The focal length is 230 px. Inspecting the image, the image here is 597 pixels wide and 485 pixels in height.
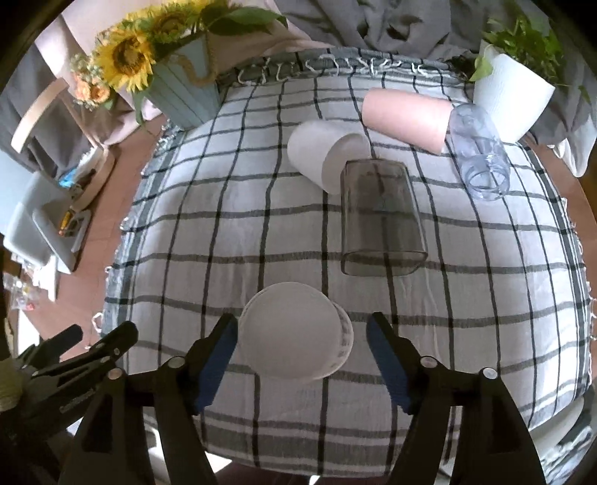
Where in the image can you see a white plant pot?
(511, 97)

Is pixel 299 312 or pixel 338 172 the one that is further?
pixel 338 172

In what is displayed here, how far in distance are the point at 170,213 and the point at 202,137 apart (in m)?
0.15

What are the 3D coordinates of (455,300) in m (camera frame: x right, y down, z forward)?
(0.143, 0.041, 0.177)

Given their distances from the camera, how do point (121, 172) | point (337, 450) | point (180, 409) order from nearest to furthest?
point (180, 409), point (337, 450), point (121, 172)

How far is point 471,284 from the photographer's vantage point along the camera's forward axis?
0.18m

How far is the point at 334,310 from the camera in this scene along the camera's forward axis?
10.6 cm

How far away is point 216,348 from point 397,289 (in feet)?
0.53

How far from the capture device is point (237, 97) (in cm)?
35.6

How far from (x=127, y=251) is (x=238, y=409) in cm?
25.8

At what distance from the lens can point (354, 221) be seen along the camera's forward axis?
0.17m

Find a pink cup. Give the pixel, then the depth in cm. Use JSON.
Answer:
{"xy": [407, 116], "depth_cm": 20.6}

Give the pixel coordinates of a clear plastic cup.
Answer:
[480, 153]

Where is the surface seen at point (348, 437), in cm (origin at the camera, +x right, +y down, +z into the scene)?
(4.0, 15.6, 14.9)

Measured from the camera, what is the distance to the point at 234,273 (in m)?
0.22

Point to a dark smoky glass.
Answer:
(381, 216)

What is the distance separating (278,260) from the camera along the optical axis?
0.22m

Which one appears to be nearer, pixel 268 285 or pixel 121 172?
pixel 268 285

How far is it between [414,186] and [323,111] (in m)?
0.18

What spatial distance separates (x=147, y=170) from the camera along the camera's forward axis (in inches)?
12.62

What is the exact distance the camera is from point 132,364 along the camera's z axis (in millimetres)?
200

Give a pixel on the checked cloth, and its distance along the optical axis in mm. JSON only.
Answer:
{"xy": [231, 231], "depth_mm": 239}

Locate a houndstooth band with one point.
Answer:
[344,336]
